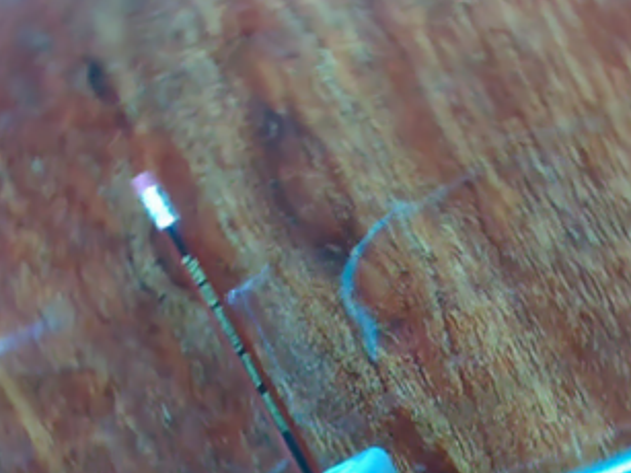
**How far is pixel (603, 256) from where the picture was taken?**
Its depth is about 33.9 cm.

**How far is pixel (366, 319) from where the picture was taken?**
Its depth is about 36.0 cm.

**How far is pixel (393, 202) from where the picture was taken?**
Its depth is about 35.5 cm.

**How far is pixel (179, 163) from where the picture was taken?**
Its depth is about 37.3 cm.

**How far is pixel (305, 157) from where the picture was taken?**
Its depth is about 36.2 cm.

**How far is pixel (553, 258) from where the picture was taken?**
Its depth is about 34.3 cm.

